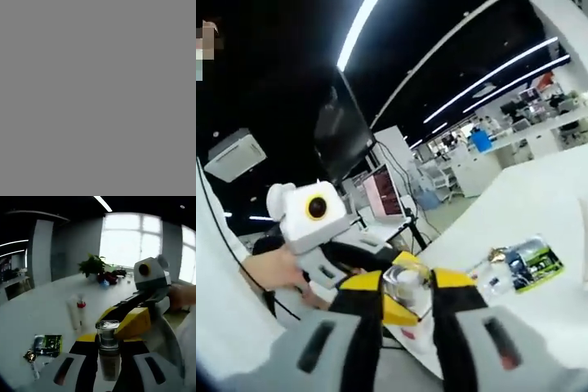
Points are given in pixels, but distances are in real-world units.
dist the point at (329, 246) to the point at (394, 110)? Answer: 463.6 cm.
Along the viewing direction, how far away is the point at (340, 265)? Answer: 15.3 cm.
Depth comparison between the point at (394, 110) and the point at (305, 216): which is farther? Answer: The point at (394, 110).
Find the depth of the point at (329, 246). Answer: 17.9 cm.
Is the point at (497, 144) less than 100 cm out from the lens? Write 1 for yes and 0 for no. Answer: 0
